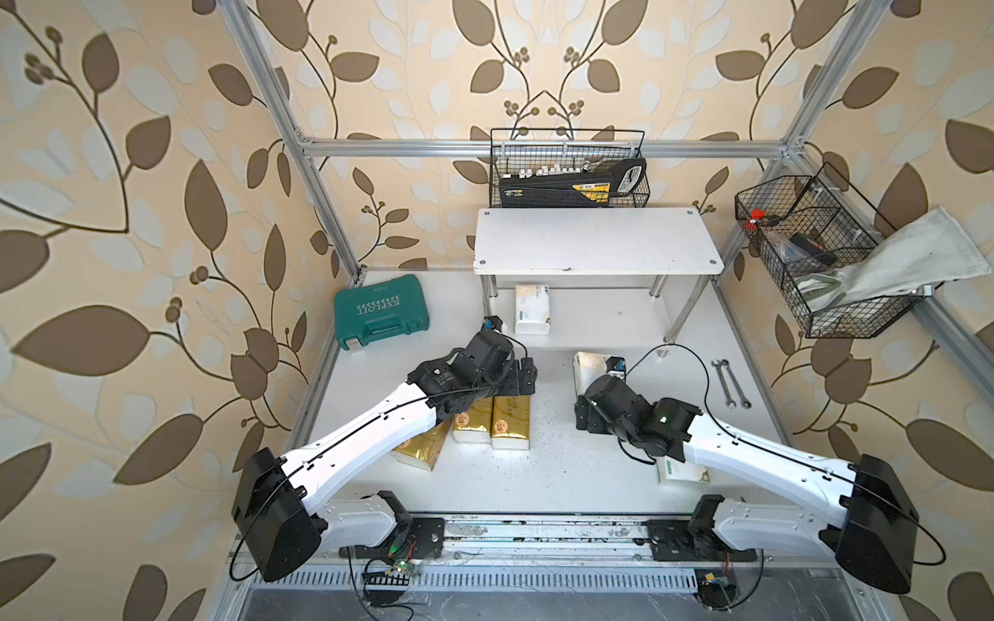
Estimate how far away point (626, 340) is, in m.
0.98
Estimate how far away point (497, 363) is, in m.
0.59
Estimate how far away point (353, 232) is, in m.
1.16
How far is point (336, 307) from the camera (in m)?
1.08
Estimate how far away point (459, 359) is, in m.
0.59
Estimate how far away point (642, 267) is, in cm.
75.5
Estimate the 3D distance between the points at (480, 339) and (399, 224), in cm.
68.9
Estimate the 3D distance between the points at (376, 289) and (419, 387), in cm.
66.9
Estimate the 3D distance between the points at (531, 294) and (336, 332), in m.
0.53
